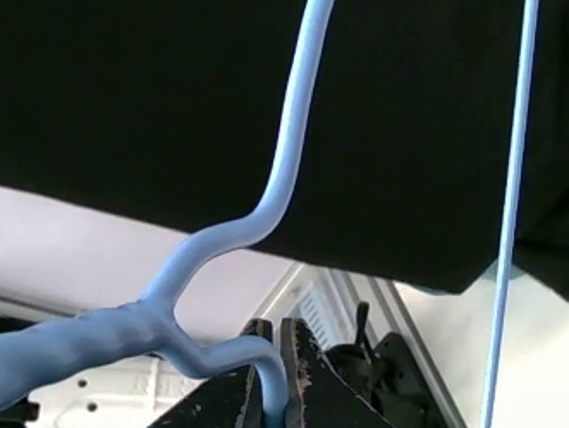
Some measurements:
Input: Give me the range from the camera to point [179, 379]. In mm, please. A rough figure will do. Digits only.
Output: 507
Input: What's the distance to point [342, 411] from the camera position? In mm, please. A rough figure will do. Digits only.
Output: 91
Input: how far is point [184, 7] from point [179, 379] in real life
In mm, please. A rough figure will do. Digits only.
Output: 283
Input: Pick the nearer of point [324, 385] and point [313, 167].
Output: point [324, 385]
